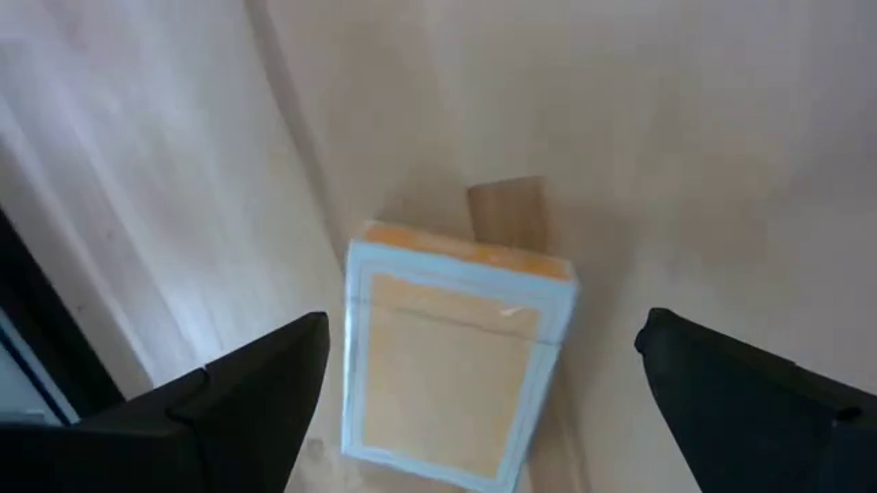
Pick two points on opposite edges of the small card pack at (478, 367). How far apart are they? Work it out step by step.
True size ≈ 6.6 cm
Edge pixels: (344, 343), (551, 381)
Size in pixels = √((551 - 344)² + (381 - 343)²) = 210 px
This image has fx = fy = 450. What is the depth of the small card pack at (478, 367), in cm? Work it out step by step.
Distance from the camera = focal length · true size / size in pixels = 450 · 6.6 / 210 = 14.1 cm
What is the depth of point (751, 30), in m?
0.103
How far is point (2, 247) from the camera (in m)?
0.178
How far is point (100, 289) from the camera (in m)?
0.184
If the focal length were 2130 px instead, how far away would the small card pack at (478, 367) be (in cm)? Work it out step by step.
Distance from the camera = focal length · true size / size in pixels = 2130 · 6.6 / 210 = 66.9 cm
